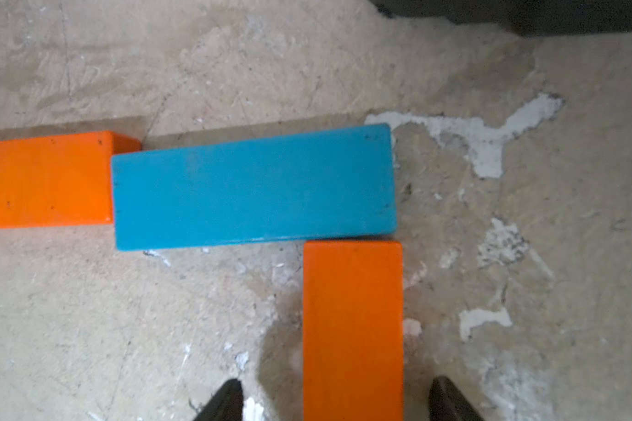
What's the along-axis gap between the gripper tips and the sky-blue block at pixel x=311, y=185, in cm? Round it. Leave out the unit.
2
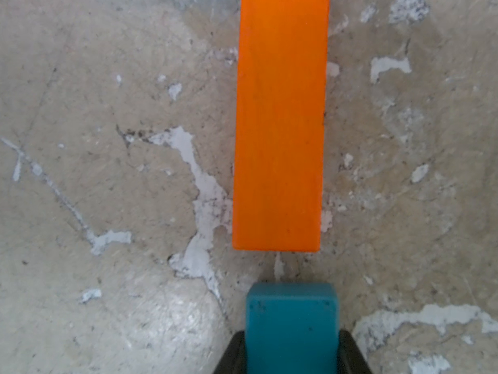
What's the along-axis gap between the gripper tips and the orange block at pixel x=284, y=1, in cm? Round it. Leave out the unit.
4
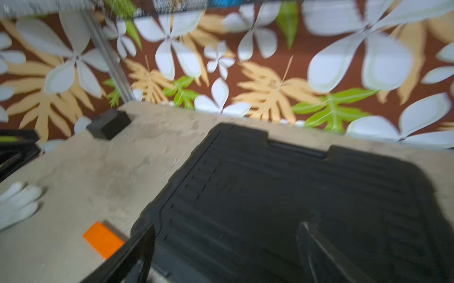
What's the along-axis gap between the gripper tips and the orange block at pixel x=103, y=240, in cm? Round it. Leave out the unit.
11
